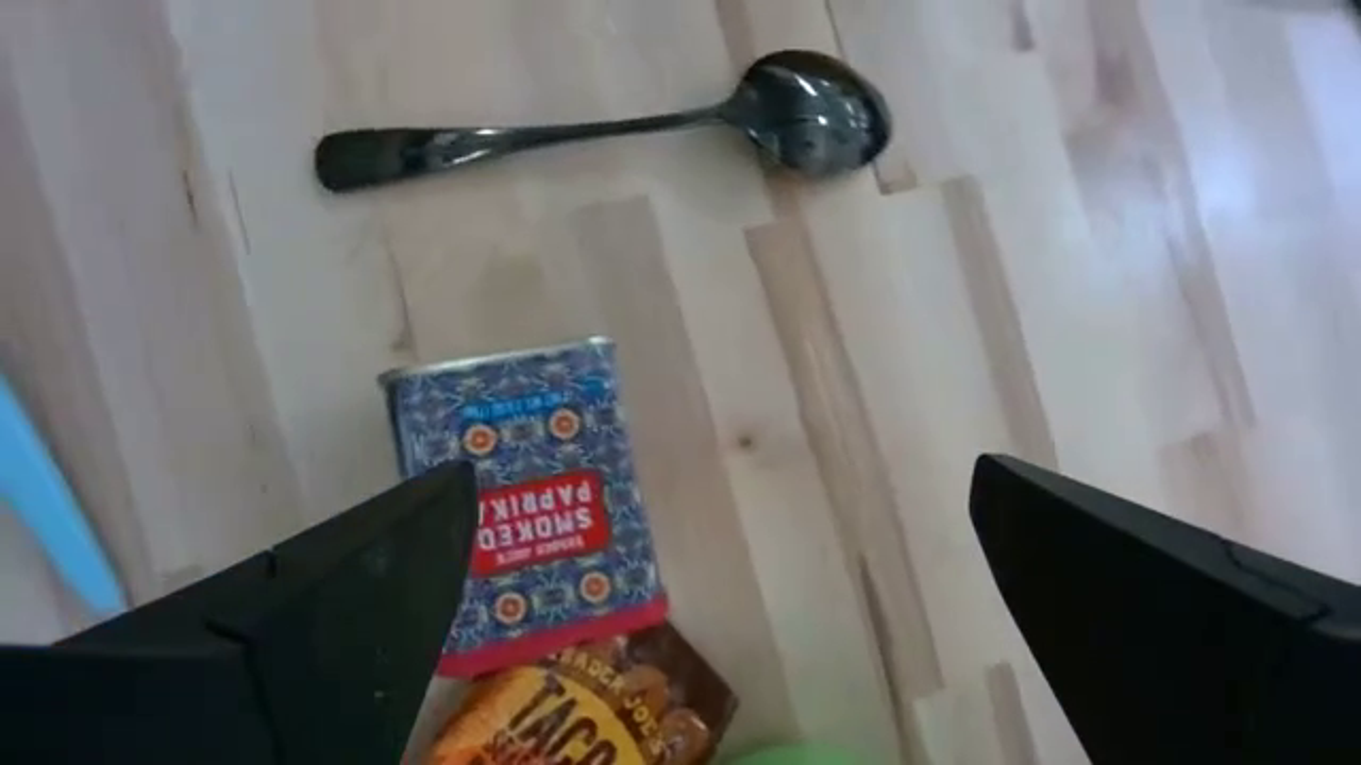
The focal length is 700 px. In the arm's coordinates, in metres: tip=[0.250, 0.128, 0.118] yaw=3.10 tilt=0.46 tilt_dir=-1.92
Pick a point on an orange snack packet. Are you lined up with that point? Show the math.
Orange snack packet: pixel (570, 717)
Spot straight below the gripper: (650, 458)
Gap right in the picture: about -0.026 m
Gap up in the picture: about -0.078 m
Picture right, in the arm's axes = (cos(yaw), sin(yaw)) = (cos(3.10), sin(3.10)) = (-0.999, 0.042)
Picture up, in the arm's axes = (-sin(yaw), cos(yaw)) = (-0.042, -0.999)
Move = gap right * picture right + gap up * picture up = -0.026 * (-0.999, 0.042) + (-0.078) * (-0.042, -0.999) = (0.029, 0.077) m
Goal = tip + move = (0.250, 0.128) + (0.029, 0.077) = (0.279, 0.205) m
Length of the move = sqrt(0.029^2 + 0.077^2) = 0.082 m
Lined up (within 0.02 m)? 0.082 >= 0.02, so no
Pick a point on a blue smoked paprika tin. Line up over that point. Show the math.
Blue smoked paprika tin: pixel (524, 511)
Spot straight below the gripper: (650, 458)
Gap right in the picture: about -0.040 m
Gap up in the picture: about -0.012 m
Picture right, in the arm's axes = (cos(yaw), sin(yaw)) = (cos(3.10), sin(3.10)) = (-0.999, 0.042)
Picture up, in the arm's axes = (-sin(yaw), cos(yaw)) = (-0.042, -0.999)
Move = gap right * picture right + gap up * picture up = -0.040 * (-0.999, 0.042) + (-0.012) * (-0.042, -0.999) = (0.040, 0.010) m
Goal = tip + move = (0.250, 0.128) + (0.040, 0.010) = (0.290, 0.138) m
Length of the move = sqrt(0.040^2 + 0.010^2) = 0.041 m
Lined up already (within 0.02 m)? 0.041 >= 0.02, so no
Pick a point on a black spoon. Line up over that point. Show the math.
Black spoon: pixel (617, 126)
Spot straight below the gripper: (650, 458)
Gap right in the picture: about -0.013 m
Gap up in the picture: about 0.117 m
Picture right, in the arm's axes = (cos(yaw), sin(yaw)) = (cos(3.10), sin(3.10)) = (-0.999, 0.042)
Picture up, in the arm's axes = (-sin(yaw), cos(yaw)) = (-0.042, -0.999)
Move = gap right * picture right + gap up * picture up = -0.013 * (-0.999, 0.042) + 0.117 * (-0.042, -0.999) = (0.008, -0.117) m
Goal = tip + move = (0.250, 0.128) + (0.008, -0.117) = (0.258, 0.011) m
Length of the move = sqrt(0.008^2 + (-0.117)^2) = 0.117 m
Lined up already (within 0.02 m)? 0.117 >= 0.02, so no
